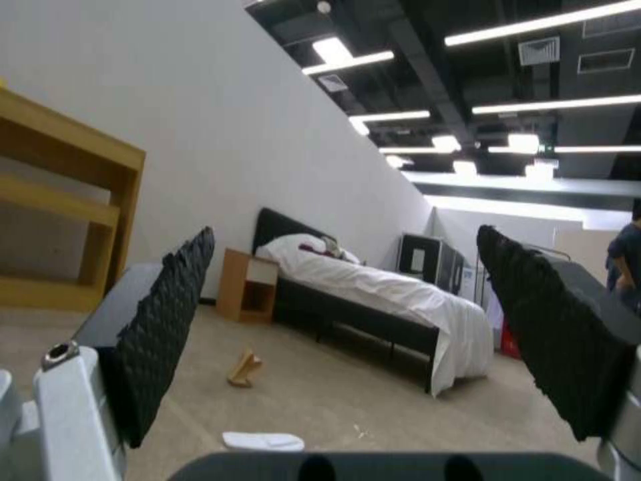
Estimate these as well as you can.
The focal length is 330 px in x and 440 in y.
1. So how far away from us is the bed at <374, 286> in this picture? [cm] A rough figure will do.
248
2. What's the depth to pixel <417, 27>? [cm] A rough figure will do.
511
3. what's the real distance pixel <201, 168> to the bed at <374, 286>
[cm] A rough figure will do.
167
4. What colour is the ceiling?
The ceiling is predominantly black.
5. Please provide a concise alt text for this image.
A tilted view between two dark gripper fingers shows a bedroom-style arrangement with a bed, a nightstand and shelving inside a large room with strip lighting.
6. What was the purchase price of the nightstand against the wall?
The price of the nightstand cannot be determined from the photograph.
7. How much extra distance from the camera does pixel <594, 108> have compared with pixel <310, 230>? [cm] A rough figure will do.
172
